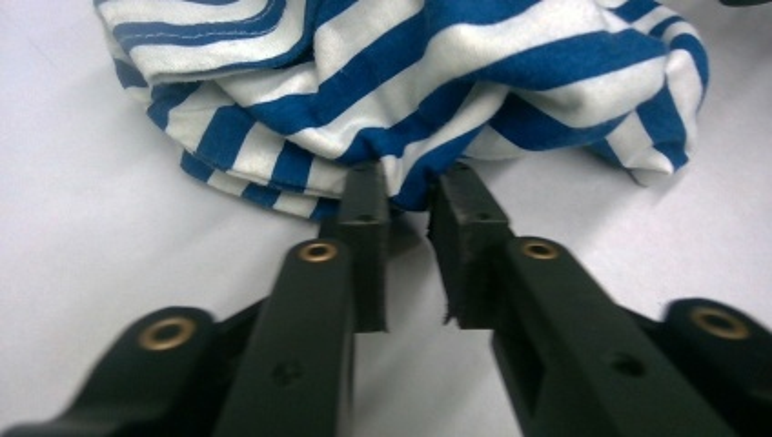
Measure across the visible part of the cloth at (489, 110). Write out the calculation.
Physical size ≈ 15.4 cm
Endpoints: (148, 110), (698, 110)
Apparent size = 698 - 148 = 550 px
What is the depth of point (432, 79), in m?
0.089
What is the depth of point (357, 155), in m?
0.094
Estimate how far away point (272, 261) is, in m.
0.105
